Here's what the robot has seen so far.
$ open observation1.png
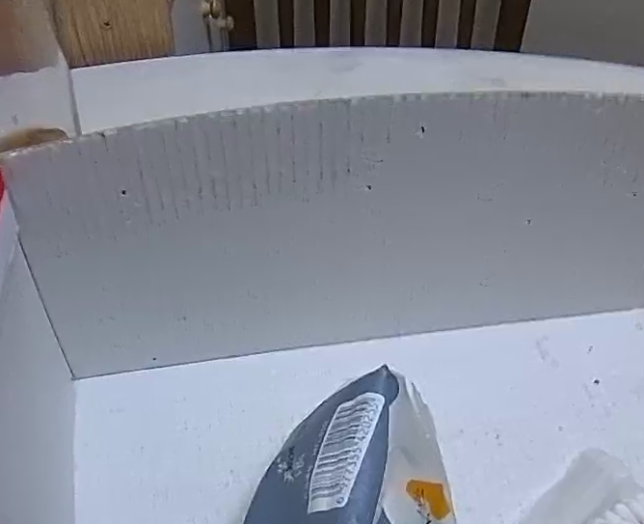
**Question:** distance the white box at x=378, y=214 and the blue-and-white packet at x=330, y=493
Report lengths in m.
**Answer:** About 0.107 m.

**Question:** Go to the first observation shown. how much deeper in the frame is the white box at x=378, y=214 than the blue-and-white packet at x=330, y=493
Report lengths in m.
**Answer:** Looks like 0.079 m.

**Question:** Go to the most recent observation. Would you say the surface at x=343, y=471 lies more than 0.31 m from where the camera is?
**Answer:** no

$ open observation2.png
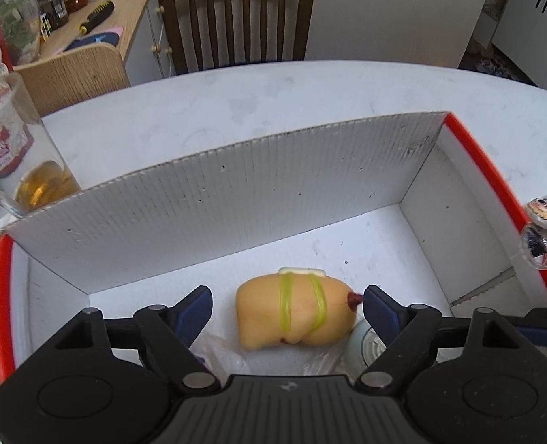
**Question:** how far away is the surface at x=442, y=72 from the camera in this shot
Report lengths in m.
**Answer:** It's about 0.374 m away.

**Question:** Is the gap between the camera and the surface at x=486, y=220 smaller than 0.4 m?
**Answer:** yes

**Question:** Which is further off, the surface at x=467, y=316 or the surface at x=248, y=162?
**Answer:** Farther: the surface at x=467, y=316

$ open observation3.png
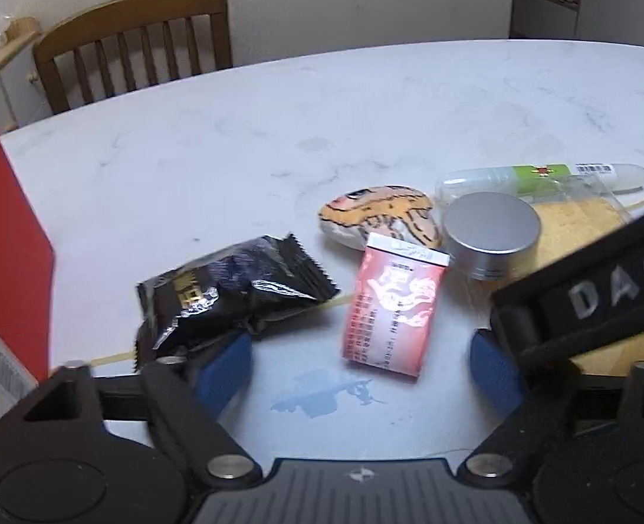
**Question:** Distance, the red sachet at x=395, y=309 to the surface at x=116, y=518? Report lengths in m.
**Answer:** About 0.114 m.

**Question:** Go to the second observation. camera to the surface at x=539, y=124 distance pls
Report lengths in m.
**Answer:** Roughly 0.340 m.

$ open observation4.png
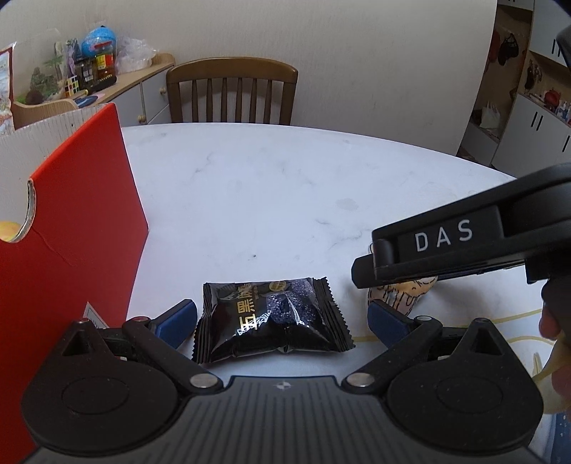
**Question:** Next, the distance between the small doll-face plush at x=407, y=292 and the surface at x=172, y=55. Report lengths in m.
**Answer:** Roughly 1.051 m.

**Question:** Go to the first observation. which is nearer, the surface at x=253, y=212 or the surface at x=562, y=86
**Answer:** I'd say the surface at x=253, y=212.

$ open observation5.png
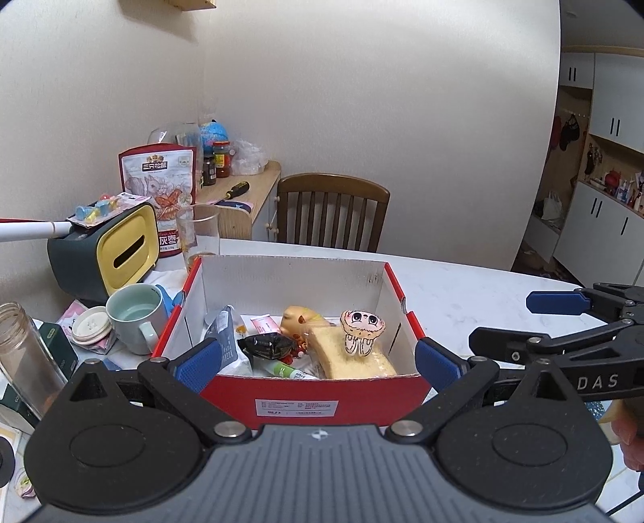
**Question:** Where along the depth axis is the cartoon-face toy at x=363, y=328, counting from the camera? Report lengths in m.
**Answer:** 0.333 m, roughly.

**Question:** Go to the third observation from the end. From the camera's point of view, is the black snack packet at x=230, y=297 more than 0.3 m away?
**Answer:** no

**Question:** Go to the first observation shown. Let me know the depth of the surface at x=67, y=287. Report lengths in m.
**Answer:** 0.237 m.

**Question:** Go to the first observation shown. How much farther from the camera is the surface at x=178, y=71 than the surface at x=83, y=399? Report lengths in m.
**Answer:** About 0.189 m further away.

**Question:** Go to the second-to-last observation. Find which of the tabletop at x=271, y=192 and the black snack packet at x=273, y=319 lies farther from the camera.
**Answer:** The tabletop is the more distant one.

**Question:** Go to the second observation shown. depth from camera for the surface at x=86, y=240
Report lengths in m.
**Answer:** 0.152 m, roughly.

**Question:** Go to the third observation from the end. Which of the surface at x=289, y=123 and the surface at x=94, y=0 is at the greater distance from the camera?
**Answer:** The surface at x=94, y=0 is further away.

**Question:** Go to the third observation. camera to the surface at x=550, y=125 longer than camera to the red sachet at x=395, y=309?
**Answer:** yes

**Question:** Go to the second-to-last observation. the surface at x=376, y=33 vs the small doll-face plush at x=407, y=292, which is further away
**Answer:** That's the surface at x=376, y=33.

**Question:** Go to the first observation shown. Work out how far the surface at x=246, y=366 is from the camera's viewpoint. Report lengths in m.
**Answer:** It's 0.274 m away.

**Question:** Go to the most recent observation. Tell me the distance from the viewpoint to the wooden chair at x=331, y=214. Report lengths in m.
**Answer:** Estimated at 1.281 m.

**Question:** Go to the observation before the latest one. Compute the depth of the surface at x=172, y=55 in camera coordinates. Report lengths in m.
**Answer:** Around 0.758 m.

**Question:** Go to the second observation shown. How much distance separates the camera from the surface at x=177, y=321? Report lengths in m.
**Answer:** The camera is 0.104 m from the surface at x=177, y=321.

